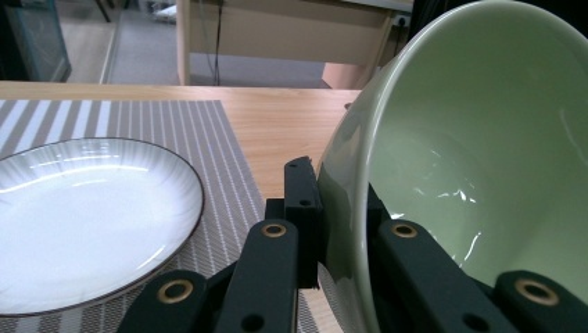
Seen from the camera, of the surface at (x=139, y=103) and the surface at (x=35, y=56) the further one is the surface at (x=35, y=56).
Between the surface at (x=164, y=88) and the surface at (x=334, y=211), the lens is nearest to the surface at (x=334, y=211).
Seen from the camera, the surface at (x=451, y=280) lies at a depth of two inches.
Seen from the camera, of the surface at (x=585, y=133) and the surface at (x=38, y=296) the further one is the surface at (x=38, y=296).
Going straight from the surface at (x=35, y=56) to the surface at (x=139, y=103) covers forty-seven inches.
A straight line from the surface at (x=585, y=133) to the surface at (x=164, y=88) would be nineteen inches long.
